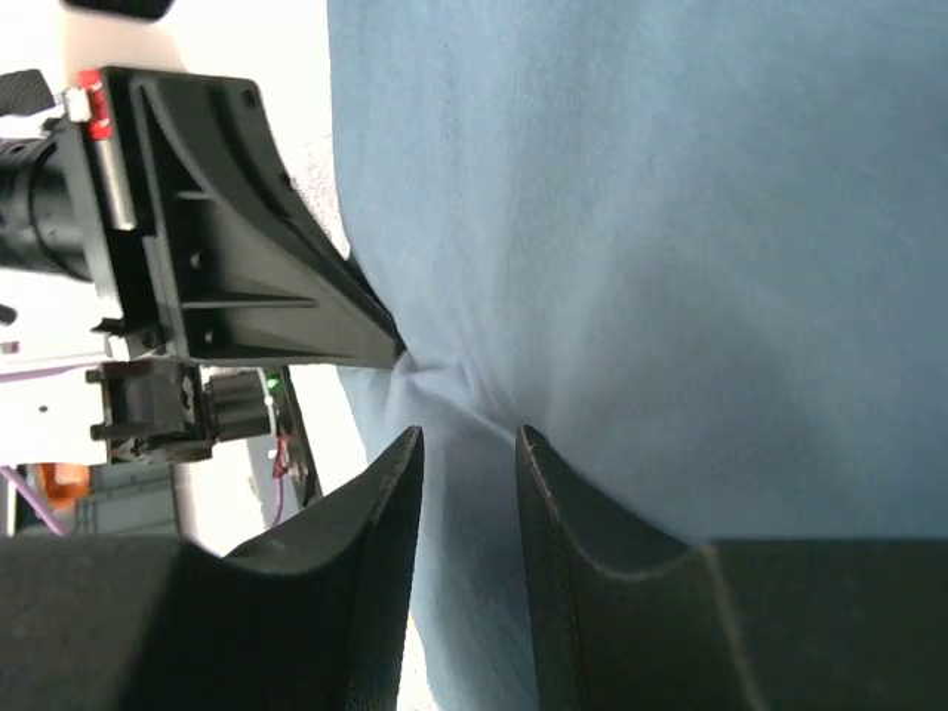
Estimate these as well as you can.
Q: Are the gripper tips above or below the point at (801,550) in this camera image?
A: above
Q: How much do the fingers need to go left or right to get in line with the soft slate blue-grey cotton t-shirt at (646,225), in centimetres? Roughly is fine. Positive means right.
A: 3
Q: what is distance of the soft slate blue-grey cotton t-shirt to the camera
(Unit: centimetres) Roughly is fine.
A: 11
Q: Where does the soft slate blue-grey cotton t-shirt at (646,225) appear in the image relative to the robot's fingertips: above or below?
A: above
